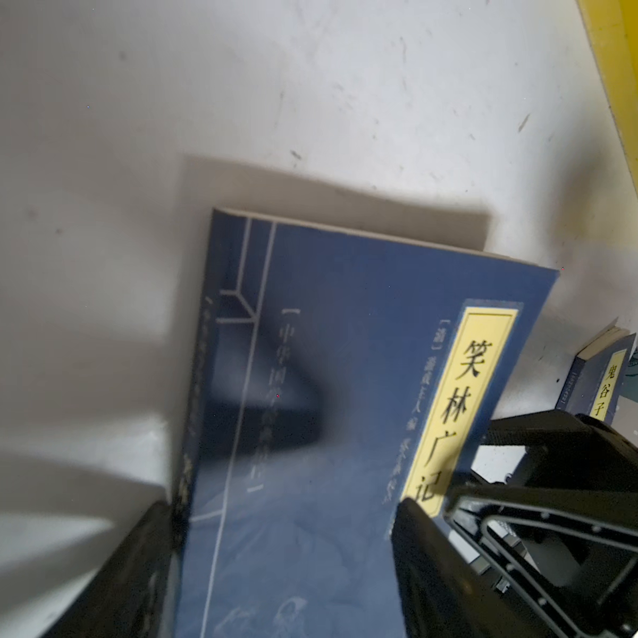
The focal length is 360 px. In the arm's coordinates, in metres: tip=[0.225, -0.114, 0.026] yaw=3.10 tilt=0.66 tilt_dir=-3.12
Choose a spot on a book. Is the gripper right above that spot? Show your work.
Book: pixel (363, 335)
Going straight down, the gripper lands at: (265, 502)
Offset right in the image ≈ 0.029 m
Offset up in the image ≈ 0.040 m
Image right, in the arm's axes = (cos(yaw), sin(yaw)) = (cos(3.10), sin(3.10)) = (-0.999, 0.042)
Image up, in the arm's axes = (-sin(yaw), cos(yaw)) = (-0.042, -0.999)
Move = offset right · image right + offset up · image up = 0.029 · (-0.999, 0.042) + 0.040 · (-0.042, -0.999) = (-0.031, -0.039) m
New position = tip + move = (0.225, -0.114) + (-0.031, -0.039) = (0.194, -0.153) m
Length of the move = √((-0.031)² + (-0.039)²) = 0.050 m
Lined up (within 0.02 m)? 0.050 ≥ 0.02, so no
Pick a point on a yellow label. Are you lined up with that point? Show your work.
Yellow label: pixel (483, 330)
Going straight down, the gripper lands at: (265, 502)
Offset right in the image ≈ 0.082 m
Offset up in the image ≈ 0.029 m
Image right, in the arm's axes = (cos(yaw), sin(yaw)) = (cos(3.10), sin(3.10)) = (-0.999, 0.042)
Image up, in the arm's axes = (-sin(yaw), cos(yaw)) = (-0.042, -0.999)
Move = offset right · image right + offset up · image up = 0.082 · (-0.999, 0.042) + 0.029 · (-0.042, -0.999) = (-0.083, -0.026) m
New position = tip + move = (0.225, -0.114) + (-0.083, -0.026) = (0.142, -0.140) m
Length of the move = √((-0.083)² + (-0.026)²) = 0.087 m
Lined up (within 0.02 m)? 0.087 ≥ 0.02, so no
